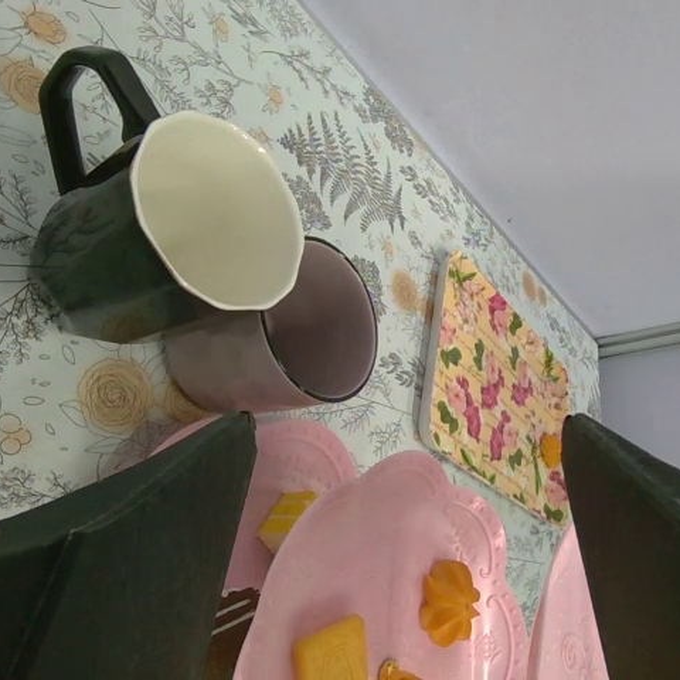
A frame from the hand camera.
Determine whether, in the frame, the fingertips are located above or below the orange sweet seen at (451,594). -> above
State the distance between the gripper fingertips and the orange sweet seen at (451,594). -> 19.6 centimetres
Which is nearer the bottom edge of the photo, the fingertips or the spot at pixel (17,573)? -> the spot at pixel (17,573)
